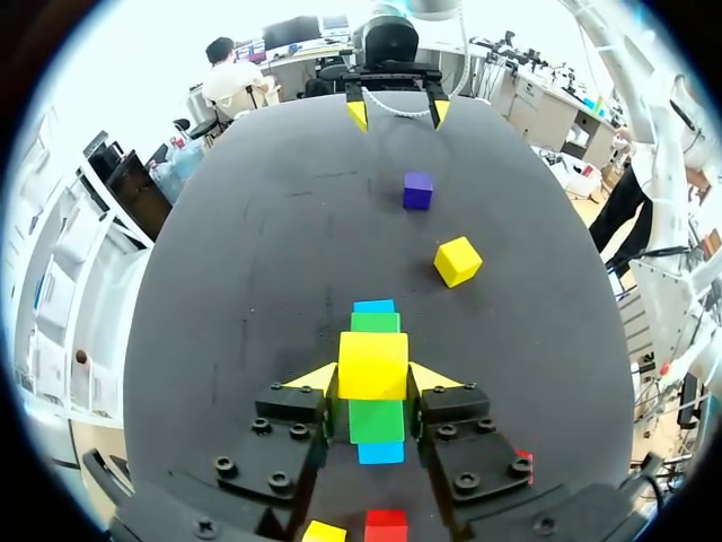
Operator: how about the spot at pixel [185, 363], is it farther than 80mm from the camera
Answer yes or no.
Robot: Yes
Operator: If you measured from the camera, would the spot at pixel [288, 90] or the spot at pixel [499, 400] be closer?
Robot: spot at pixel [499, 400]
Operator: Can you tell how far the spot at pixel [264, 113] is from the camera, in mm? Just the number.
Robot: 442
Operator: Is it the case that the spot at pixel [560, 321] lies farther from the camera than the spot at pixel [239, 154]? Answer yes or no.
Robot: No
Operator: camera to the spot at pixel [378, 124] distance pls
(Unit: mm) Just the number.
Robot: 368
